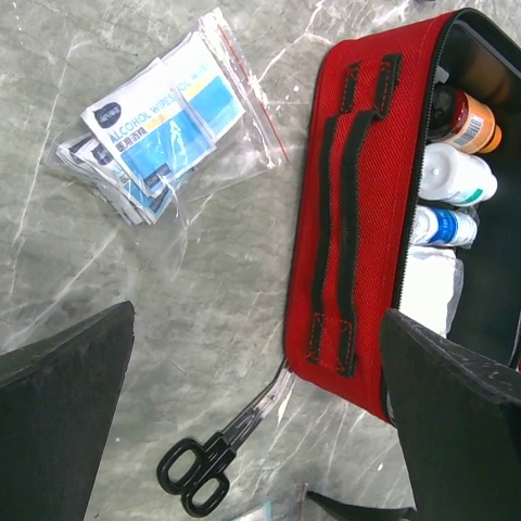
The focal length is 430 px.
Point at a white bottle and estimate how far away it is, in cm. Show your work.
Position in the image: (458, 178)
Edge pixels: (454, 204), (464, 153)
Size in the image = sqrt((464 - 454)**2 + (204 - 153)**2) = 52 px
Real size ~ 4.3 cm
Distance from the camera = focal length * real size / size in the image = 430 * 4.3 / 52 = 35.6 cm
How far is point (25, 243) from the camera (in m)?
0.192
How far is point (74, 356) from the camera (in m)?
0.105
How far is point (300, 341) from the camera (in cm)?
28.7
